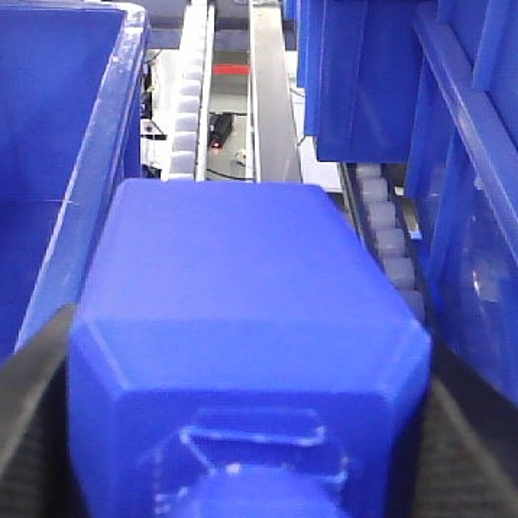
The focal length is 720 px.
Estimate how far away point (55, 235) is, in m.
0.303
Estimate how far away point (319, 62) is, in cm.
60.5
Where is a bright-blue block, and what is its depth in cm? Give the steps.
Location: (249, 359)
Endpoints: (70, 366), (427, 366)
Size in the image = 427 - 70 = 357 px
Physical size ≈ 4.3 cm
Distance = focal length · physical size / size in the image = 720 · 4.3 / 357 = 8.7 cm
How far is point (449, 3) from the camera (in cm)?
49.6
